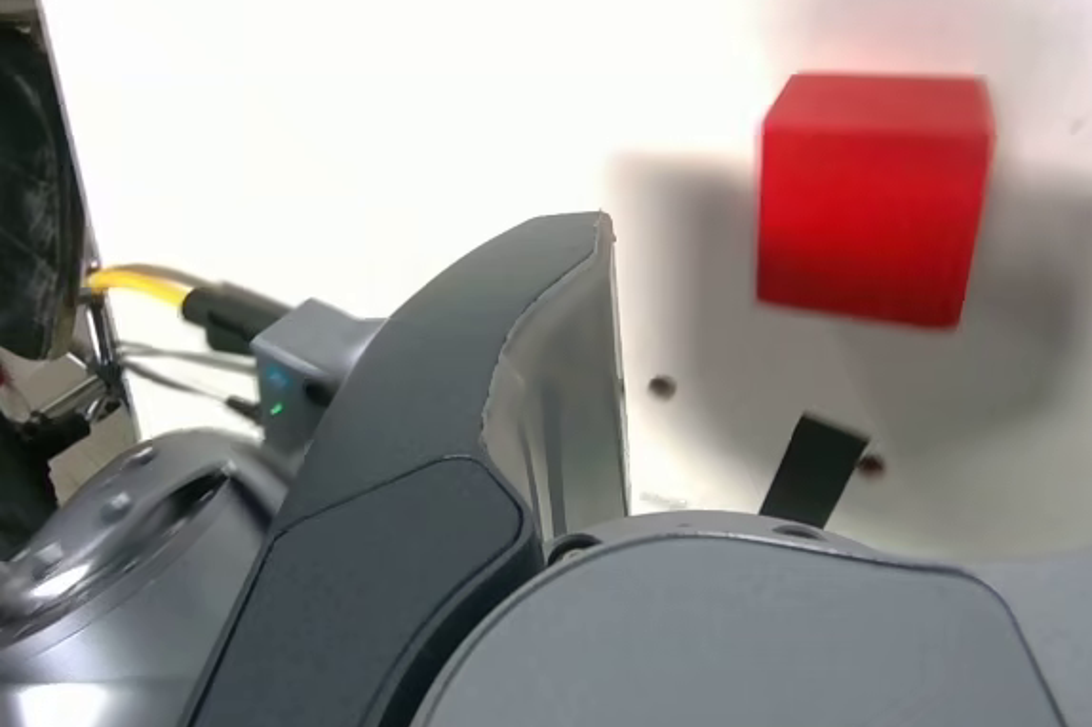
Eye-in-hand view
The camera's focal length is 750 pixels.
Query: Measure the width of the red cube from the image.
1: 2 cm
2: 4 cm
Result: 2
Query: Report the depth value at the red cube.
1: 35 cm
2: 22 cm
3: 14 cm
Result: 3
